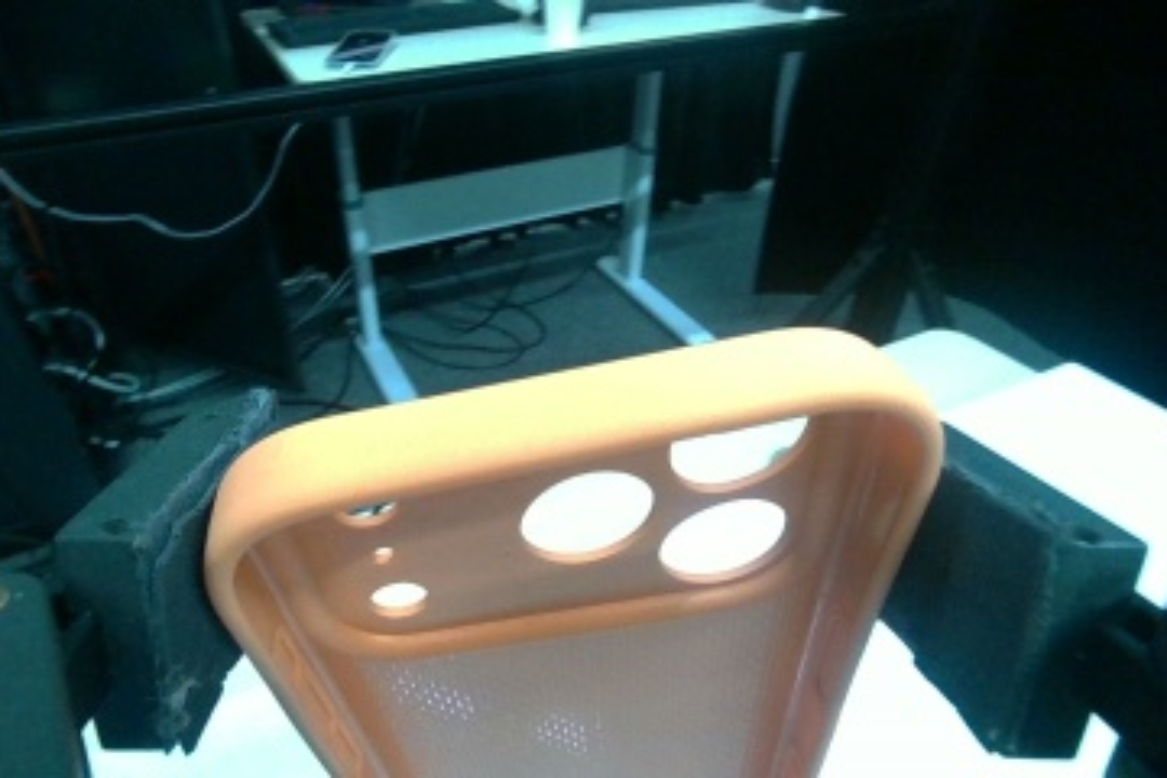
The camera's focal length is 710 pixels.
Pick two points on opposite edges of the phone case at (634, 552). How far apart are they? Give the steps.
Actual size ≈ 7.2 cm
Edge pixels: (205, 552), (902, 552)
Size in the image = 902 - 205 = 697 px
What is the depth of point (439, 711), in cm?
9.9
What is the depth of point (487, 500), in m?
0.075
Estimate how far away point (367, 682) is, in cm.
9.3
